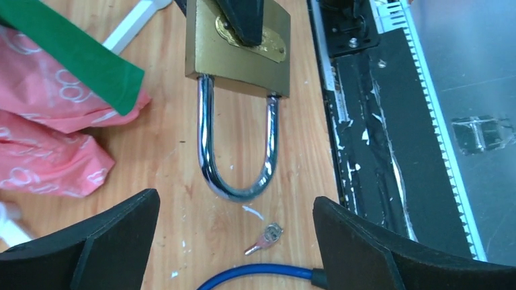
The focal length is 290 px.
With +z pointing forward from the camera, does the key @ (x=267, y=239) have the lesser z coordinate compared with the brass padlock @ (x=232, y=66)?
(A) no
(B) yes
(A)
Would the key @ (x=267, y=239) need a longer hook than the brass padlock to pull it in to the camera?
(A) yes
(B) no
(A)
